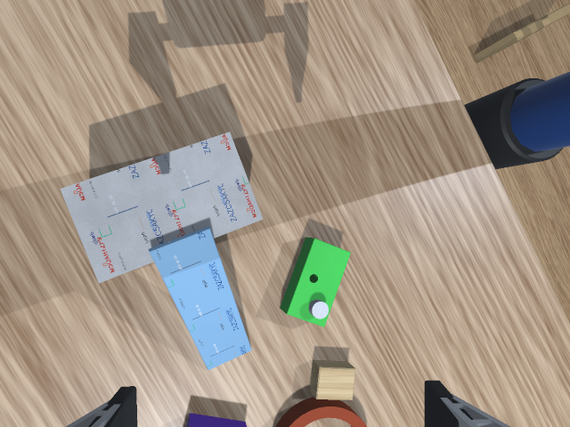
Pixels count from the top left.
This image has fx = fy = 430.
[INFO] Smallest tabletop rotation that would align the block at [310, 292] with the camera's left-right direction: 69°
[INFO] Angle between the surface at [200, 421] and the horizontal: 90°
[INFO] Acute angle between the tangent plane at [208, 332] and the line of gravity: 51°
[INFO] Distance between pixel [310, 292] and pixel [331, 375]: 8.2 cm
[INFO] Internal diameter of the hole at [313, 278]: 0.8 cm
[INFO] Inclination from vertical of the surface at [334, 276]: 90°
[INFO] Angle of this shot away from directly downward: 13°
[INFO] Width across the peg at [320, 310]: 1.5 cm
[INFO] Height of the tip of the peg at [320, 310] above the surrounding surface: 1.1 cm
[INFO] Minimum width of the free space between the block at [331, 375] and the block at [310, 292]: 3.8 cm
